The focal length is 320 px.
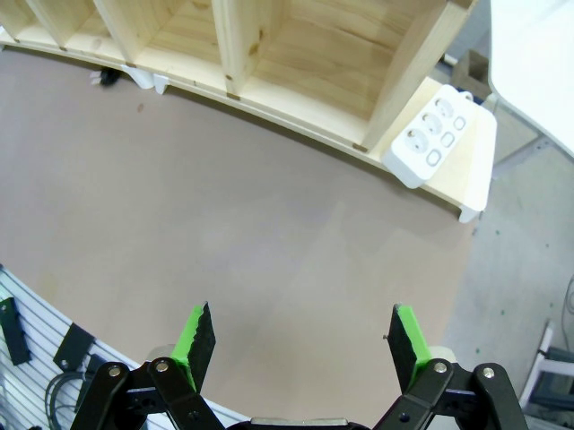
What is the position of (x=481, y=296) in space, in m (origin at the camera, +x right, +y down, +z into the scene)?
(0.931, 0.356, 1.355)

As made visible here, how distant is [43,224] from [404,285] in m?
0.585

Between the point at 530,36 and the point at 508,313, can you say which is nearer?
the point at 530,36

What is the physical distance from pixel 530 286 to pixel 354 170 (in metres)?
1.550

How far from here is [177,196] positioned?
0.462 metres

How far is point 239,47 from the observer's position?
348 mm

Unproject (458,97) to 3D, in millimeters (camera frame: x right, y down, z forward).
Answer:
(262, -192, 429)

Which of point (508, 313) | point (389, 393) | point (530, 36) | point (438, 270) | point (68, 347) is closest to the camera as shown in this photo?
point (389, 393)

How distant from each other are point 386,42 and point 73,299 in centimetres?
62.5

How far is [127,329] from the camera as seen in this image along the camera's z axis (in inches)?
16.28

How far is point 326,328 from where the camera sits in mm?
436

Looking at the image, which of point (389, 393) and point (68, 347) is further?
point (68, 347)

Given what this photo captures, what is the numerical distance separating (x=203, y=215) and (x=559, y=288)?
197.7 centimetres

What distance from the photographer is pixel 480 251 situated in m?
1.400

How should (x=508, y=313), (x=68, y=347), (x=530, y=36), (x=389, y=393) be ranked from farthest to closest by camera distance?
(x=508, y=313) → (x=530, y=36) → (x=68, y=347) → (x=389, y=393)

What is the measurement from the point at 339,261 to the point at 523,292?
1511mm

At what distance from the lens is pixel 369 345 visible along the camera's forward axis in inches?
17.09

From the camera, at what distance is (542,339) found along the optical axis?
4.351ft

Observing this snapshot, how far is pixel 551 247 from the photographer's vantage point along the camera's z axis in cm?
144.0

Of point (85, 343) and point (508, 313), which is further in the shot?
point (508, 313)

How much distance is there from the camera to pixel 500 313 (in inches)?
52.83

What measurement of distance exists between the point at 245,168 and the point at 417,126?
25.7 cm

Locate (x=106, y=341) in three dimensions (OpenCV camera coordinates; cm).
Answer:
(-26.7, 17.6, 40.6)
